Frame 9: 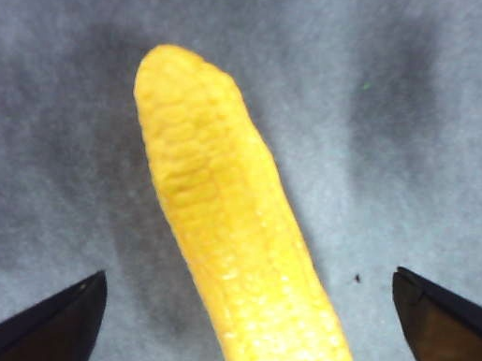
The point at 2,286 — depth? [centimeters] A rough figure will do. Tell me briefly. 16 cm.
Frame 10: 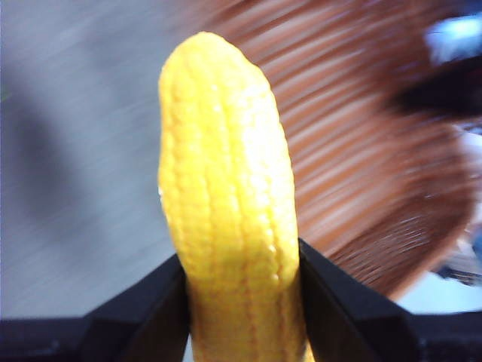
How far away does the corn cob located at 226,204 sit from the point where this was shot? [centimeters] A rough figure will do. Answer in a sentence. The depth is 9 cm.
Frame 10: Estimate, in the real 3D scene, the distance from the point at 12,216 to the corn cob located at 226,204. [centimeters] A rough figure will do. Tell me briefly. Roughly 27 cm.
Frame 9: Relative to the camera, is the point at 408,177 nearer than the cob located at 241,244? no
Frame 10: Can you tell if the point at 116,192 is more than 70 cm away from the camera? no
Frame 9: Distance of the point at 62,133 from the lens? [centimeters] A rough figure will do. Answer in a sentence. I'd say 16 cm.
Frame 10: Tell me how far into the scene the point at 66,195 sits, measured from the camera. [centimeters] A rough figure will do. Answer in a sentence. I'd say 32 cm.
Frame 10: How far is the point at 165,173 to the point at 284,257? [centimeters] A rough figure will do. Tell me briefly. Close to 4 cm.
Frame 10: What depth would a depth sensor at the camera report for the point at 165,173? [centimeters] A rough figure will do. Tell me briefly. Roughly 10 cm.
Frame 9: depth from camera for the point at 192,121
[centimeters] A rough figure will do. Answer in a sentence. The depth is 13 cm.
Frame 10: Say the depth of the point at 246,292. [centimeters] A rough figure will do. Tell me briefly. Roughly 10 cm.
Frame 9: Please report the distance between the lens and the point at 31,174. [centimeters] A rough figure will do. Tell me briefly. Roughly 16 cm.
